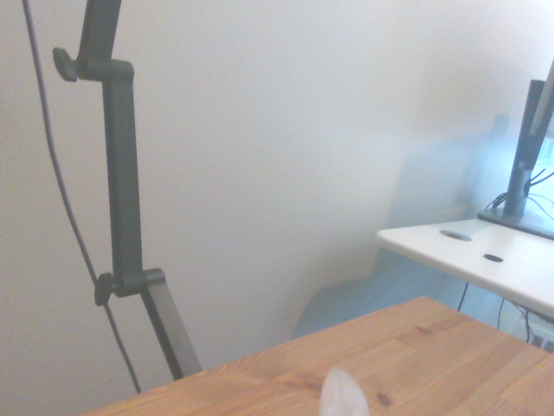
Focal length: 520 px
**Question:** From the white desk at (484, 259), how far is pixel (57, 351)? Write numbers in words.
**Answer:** Seventy-nine centimetres.

